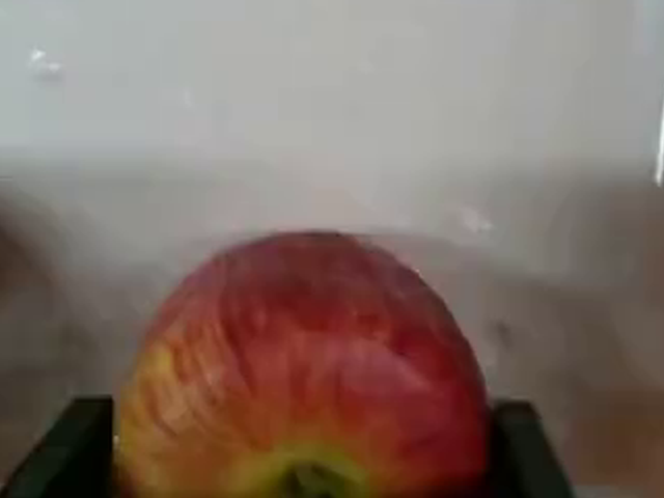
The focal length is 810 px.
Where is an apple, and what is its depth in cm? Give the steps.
Location: (299, 445)
Edges: (117, 439), (486, 439)
Span in pixels = 486 − 117 = 369 px
True span ≈ 5.9 cm
Depth = focal length × true span / span in pixels = 810 × 5.9 / 369 = 13.0 cm
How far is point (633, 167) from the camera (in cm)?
17.8
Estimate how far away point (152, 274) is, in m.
0.179
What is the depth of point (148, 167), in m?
0.176
